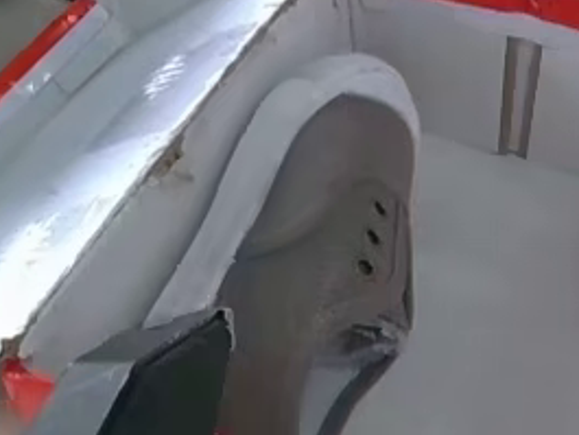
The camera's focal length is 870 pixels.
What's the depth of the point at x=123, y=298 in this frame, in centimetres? About 25.7 cm.
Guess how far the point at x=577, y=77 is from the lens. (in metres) It's about 0.313 m away.
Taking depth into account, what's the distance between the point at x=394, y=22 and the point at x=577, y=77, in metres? Close to 0.075 m.
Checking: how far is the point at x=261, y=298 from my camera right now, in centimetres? I'd estimate 26.1 cm.
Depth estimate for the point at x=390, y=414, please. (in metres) The depth is 0.293 m.
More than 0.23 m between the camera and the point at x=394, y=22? yep
